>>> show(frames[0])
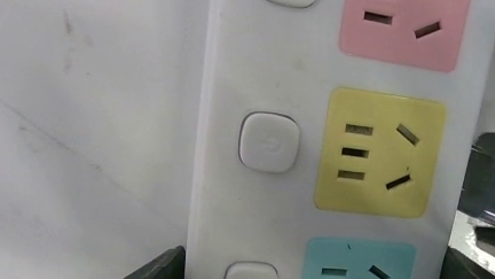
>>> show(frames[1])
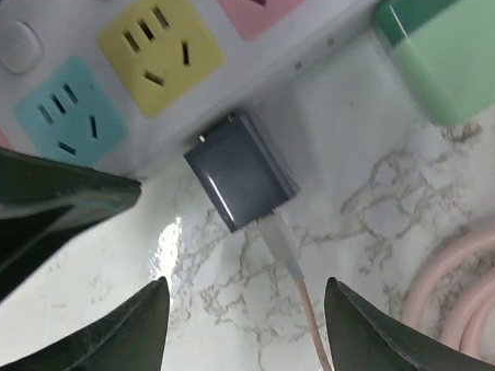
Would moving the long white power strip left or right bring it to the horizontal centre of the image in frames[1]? right
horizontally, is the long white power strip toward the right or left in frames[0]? right
